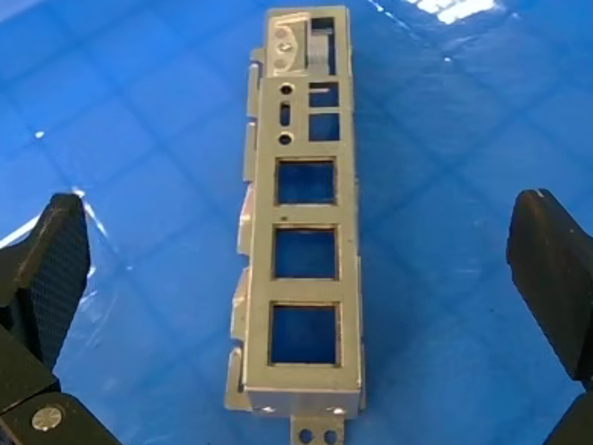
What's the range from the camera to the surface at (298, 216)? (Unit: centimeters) I'd estimate 17.4 cm.
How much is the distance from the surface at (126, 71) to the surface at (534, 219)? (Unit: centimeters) It's about 16.0 cm.
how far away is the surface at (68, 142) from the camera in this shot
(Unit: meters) Looks like 0.228 m.
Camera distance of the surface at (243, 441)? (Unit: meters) 0.171 m.
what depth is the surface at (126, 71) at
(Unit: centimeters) 24.4 cm, roughly.
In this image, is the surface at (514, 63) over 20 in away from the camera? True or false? False
